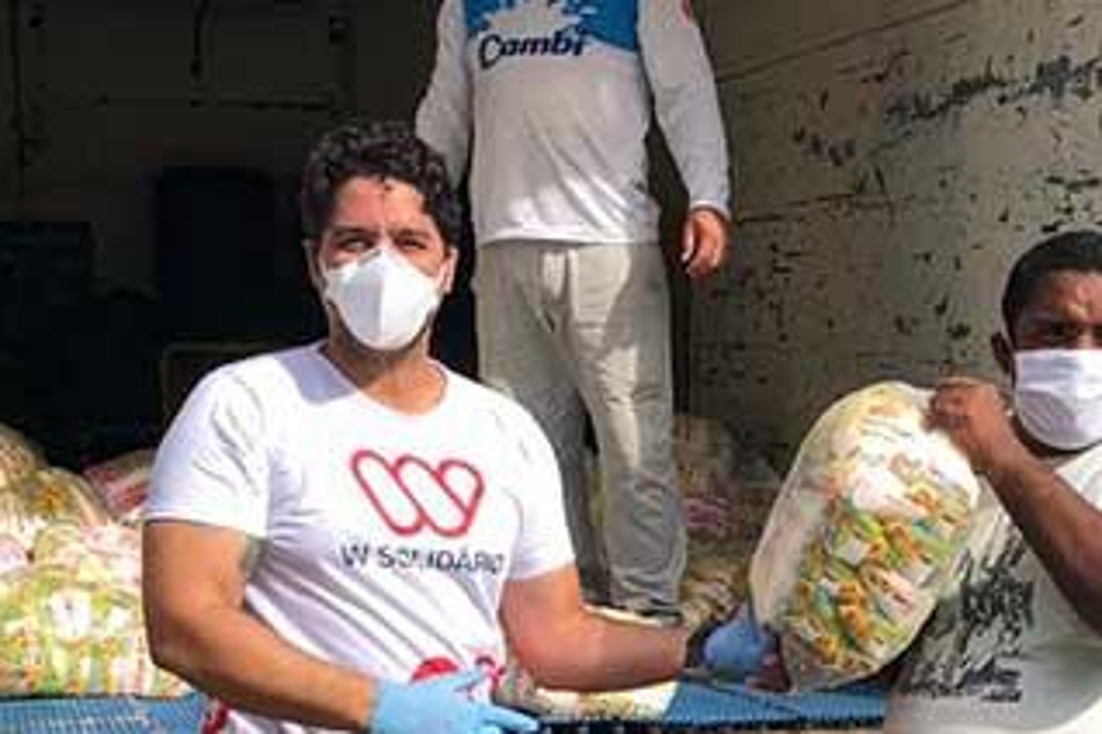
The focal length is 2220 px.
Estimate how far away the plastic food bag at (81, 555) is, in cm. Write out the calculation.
Edges: (33, 548), (141, 561)
Physical size: about 19.6 cm
Apparent size = sqrt((141 - 33)^2 + (561 - 548)^2) = 109 px
Distance from the camera = focal length * physical size / apparent size = 2220 * 19.6 / 109 = 399.2 cm
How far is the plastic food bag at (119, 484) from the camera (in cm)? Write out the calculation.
Edges: (83, 475), (151, 475)
Physical size: about 15.8 cm
Apparent size = 151 - 83 = 68 px
Distance from the camera = focal length * physical size / apparent size = 2220 * 15.8 / 68 = 515.8 cm
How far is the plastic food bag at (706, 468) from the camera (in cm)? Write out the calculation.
Edges: (708, 418), (705, 535)
Physical size: about 28.9 cm
Apparent size = sqrt((708 - 705)^2 + (535 - 418)^2) = 117 px
Distance from the camera = focal length * physical size / apparent size = 2220 * 28.9 / 117 = 548.4 cm
